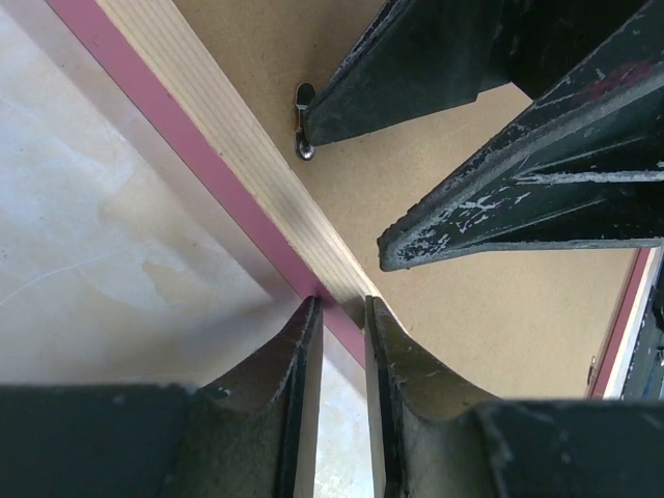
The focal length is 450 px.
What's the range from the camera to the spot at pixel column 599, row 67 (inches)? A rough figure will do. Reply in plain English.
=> Looking through the camera, the spot at pixel column 599, row 67 is about 3 in away.
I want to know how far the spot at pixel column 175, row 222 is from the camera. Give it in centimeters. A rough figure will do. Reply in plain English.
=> Seen from the camera, the spot at pixel column 175, row 222 lies at a depth of 13 cm.
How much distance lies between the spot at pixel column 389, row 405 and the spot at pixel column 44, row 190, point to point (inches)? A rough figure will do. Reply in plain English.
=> The 3D distance between the spot at pixel column 389, row 405 and the spot at pixel column 44, row 190 comes to 4 in.
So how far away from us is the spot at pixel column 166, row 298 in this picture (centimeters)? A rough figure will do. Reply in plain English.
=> From where the picture was taken, the spot at pixel column 166, row 298 is about 13 cm away.
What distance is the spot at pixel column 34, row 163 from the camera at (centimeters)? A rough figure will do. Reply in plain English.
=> The spot at pixel column 34, row 163 has a depth from the camera of 10 cm.
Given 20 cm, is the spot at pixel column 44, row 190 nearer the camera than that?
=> yes
